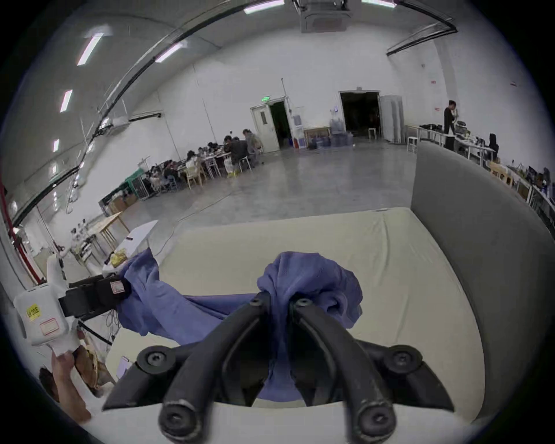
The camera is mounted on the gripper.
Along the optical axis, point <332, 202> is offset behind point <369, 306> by 1.75 m.
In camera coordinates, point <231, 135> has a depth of 6.20 m.
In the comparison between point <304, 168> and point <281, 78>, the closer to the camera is point <304, 168>.
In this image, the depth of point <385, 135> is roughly 4.93 m.
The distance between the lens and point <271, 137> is 6.18 m.
